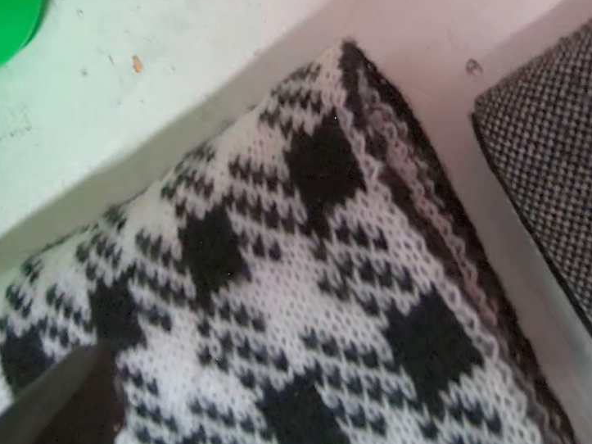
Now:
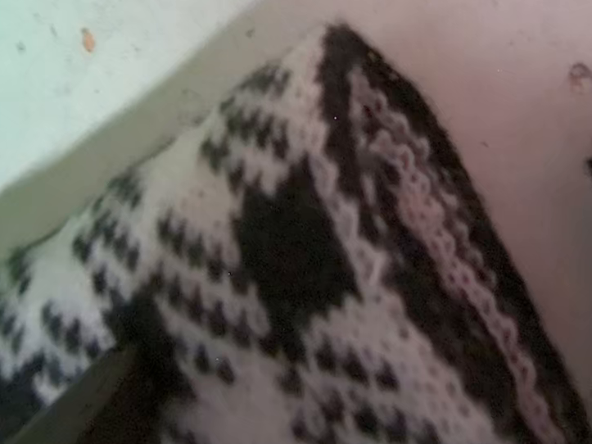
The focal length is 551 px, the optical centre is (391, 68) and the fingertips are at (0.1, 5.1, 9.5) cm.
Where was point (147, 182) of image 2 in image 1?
[218, 146]
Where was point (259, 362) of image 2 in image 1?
[299, 241]
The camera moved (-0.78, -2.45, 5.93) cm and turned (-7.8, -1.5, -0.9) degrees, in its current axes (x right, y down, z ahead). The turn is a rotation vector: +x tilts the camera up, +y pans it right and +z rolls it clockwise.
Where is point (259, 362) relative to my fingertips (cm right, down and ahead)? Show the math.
Match in image 1: (299, 241)
Lens distortion: small
With the camera's turn undone = (299, 241) rotated by (7.8, 1.5, 0.9) degrees = (314, 160)
Parallax in y = 160 - 362 = -202 px
Pixels from centre = 160 - 68 = 92 px
Depth = (focal length × move down - pixels from centre × move ahead) / parallax = (551 × (-2.45) - 92 × 5.93) / (-202) = (-1349.95 - 545.56) / (-202) = -1895.51 / (-202) = 9.4 cm
Right of the camera ≈ -2.3 cm
Down from the camera ≈ 4.7 cm
From the fingertips = (right, down, depth) - fingertips = (-2.3, 4.7, 9.4) - (0.1, 5.1, 9.5) = (-2.4, -0.4, -0.1) cm
Between the fingers? maybe
